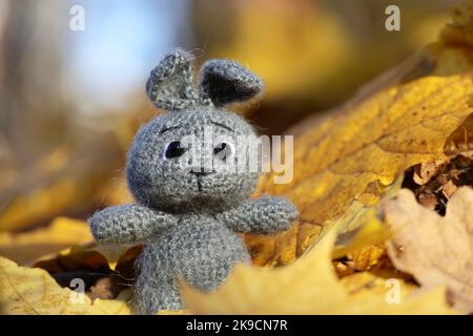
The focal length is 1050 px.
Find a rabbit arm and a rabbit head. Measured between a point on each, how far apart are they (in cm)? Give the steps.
Rabbit arm: at (127, 224), depth: about 41.6 cm
Rabbit head: at (193, 138), depth: about 41.0 cm
Gap in the image plane: about 4.3 cm
Depth gap = 41.6 - 41.0 = 0.6 cm
Straight-line distance = sqrt(gap in the image plane^2 + depth gap^2) = sqrt(4.3^2 + 0.6^2) = 4.3 cm
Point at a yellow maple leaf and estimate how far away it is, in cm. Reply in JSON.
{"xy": [306, 292], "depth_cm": 35.6}
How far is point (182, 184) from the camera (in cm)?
40.9
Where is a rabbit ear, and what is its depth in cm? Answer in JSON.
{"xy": [227, 83], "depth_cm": 42.7}
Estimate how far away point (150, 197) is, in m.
0.42
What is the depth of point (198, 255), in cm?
40.7
